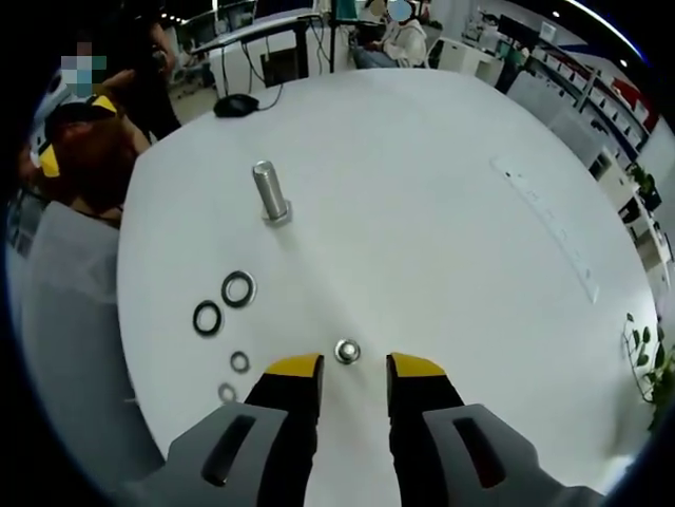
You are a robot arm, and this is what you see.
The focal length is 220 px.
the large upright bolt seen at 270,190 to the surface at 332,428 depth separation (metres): 0.043
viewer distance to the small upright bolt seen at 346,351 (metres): 0.167
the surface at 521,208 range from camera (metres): 0.245
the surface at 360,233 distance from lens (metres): 0.216
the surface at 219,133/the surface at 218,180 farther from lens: surface at 219,133
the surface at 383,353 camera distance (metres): 0.167
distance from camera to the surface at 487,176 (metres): 0.268
